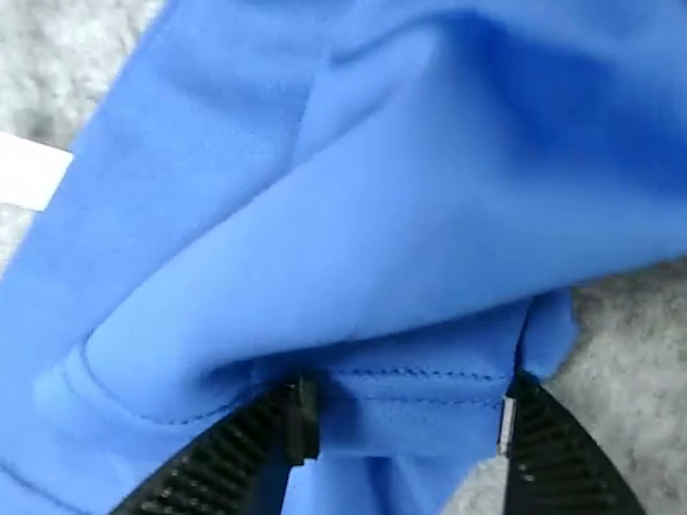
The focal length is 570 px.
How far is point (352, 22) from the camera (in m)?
0.12
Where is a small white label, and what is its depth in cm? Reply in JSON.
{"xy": [20, 170], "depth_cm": 13.6}
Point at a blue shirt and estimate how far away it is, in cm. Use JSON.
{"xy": [430, 190], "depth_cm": 10.7}
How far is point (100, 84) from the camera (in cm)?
13.3
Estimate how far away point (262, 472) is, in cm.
10.0
